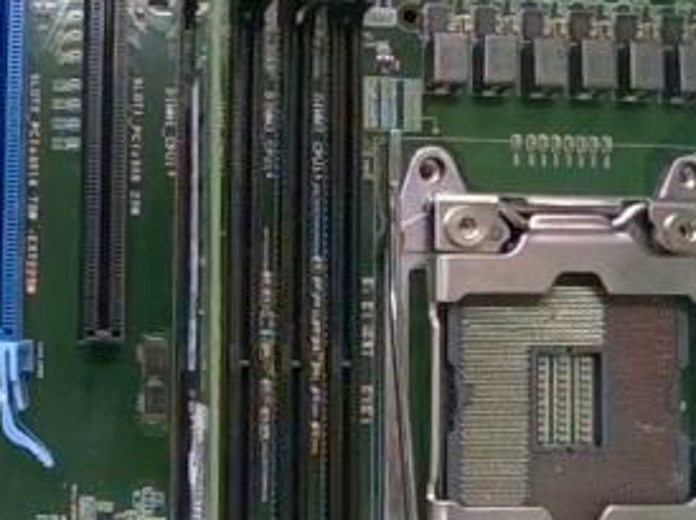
farther from viewpoint the spot at (82, 338) vs the spot at (618, 92) = spot at (618, 92)
the spot at (26, 84)–the spot at (636, 465) distance (inches) = 6
the spot at (400, 303) observed depth (inches) = 8
the spot at (311, 468) depth (from camera) (inches) = 8
the spot at (618, 92) distance from the spot at (82, 338) (inches) = 5
